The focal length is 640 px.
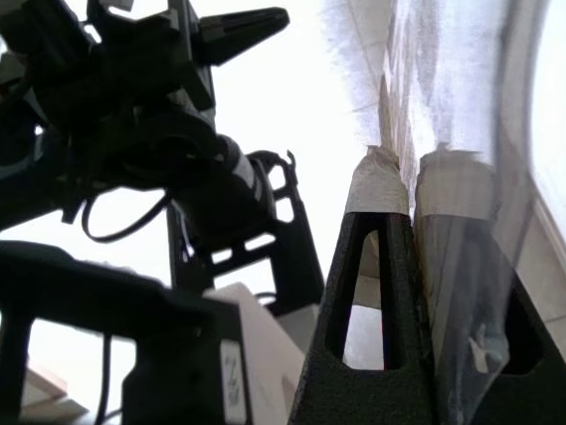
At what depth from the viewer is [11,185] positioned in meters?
0.524

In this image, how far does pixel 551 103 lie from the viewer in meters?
1.145

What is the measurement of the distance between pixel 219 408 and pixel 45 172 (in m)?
0.312

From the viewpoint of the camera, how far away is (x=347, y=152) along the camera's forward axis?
2.034 metres

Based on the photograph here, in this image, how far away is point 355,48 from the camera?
7.534 feet

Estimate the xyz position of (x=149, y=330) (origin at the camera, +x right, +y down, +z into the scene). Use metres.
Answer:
(-0.059, 0.053, 0.300)

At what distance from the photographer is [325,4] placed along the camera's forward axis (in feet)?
7.901

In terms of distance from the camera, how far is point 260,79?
7.420 ft

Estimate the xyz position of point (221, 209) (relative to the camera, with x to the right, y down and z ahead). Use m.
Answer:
(-0.054, -0.003, 0.596)

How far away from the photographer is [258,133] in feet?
6.977

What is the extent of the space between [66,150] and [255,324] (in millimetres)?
265

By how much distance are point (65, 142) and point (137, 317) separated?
26.7 centimetres

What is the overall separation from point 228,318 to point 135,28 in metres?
0.266

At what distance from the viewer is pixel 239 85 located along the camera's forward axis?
225.6 centimetres

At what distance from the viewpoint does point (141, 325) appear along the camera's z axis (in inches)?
11.72

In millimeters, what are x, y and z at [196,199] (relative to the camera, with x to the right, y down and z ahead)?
(-74, -11, 585)
